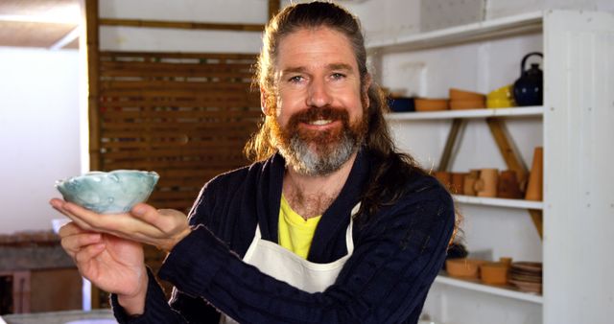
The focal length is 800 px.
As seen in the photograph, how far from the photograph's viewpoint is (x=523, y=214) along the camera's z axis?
14.6ft

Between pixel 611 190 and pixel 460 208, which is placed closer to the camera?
pixel 611 190

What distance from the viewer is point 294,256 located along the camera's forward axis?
6.22 ft

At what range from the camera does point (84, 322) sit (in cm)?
260

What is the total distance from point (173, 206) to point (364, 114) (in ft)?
11.4

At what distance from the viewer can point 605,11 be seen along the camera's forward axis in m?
3.88

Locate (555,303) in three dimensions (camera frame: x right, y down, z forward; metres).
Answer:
(1.15, 0.66, 3.71)

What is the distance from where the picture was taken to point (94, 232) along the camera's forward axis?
1519 millimetres

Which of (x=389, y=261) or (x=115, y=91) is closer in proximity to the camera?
(x=389, y=261)

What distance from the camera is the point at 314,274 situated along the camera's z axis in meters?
1.84

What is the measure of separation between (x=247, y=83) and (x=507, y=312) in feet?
7.36

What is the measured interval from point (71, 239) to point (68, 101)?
7.96 metres

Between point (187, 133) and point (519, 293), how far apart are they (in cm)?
243

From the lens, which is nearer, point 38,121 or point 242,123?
point 242,123

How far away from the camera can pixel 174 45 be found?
5.28 meters

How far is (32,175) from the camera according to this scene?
883 cm

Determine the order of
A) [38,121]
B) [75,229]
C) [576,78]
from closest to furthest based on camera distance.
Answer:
[75,229] < [576,78] < [38,121]

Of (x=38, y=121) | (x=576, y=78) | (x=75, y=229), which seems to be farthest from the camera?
(x=38, y=121)

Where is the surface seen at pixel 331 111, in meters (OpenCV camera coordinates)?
(0.06, -0.12, 1.84)

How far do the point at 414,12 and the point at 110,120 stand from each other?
2044 mm

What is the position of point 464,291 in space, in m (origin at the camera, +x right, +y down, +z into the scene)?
(0.95, 0.79, 4.84)

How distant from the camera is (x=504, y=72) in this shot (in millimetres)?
4547

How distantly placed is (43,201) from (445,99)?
5.69 meters
